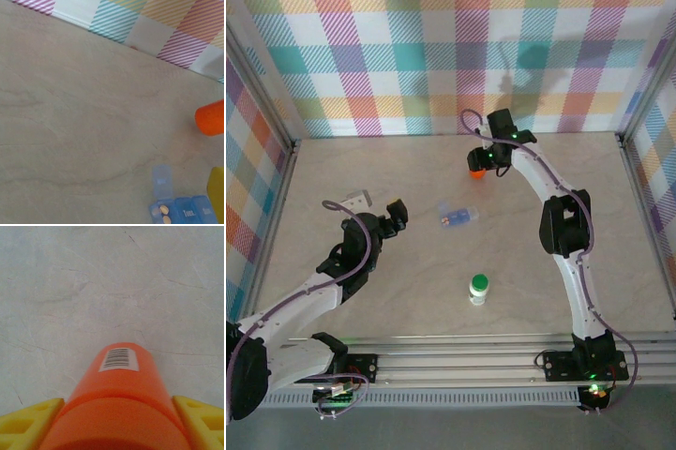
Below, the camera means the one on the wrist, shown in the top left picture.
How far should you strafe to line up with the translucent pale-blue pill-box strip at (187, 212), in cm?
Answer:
12.2 cm right.
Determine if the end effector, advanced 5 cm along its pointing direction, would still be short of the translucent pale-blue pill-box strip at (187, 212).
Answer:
Yes.
